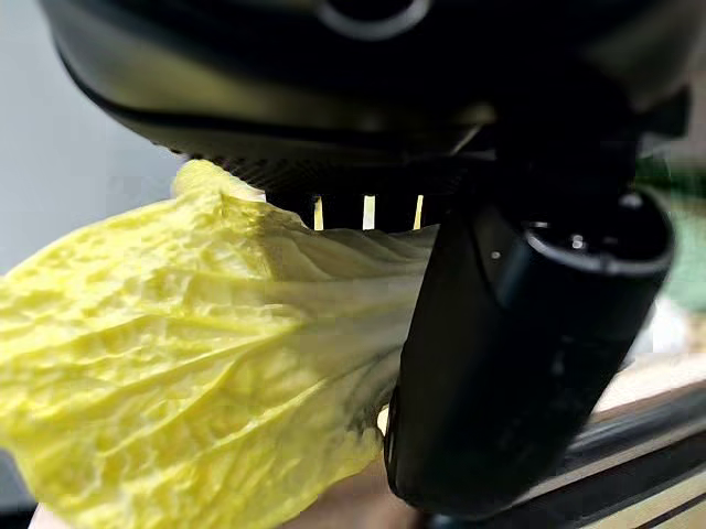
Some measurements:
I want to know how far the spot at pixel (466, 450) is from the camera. 6.7 cm
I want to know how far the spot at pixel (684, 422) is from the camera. 16.6 cm
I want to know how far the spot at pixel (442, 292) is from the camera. 6.5 cm
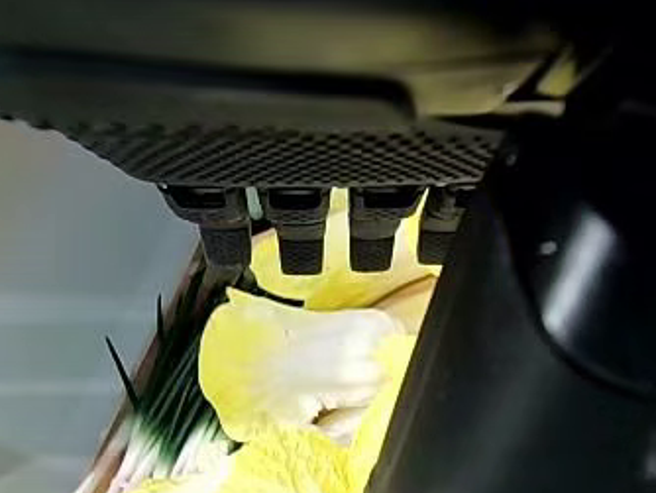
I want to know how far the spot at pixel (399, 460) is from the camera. 7.2 cm
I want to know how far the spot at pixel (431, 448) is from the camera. 6.6 cm
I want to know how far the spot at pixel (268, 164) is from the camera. 8.8 cm
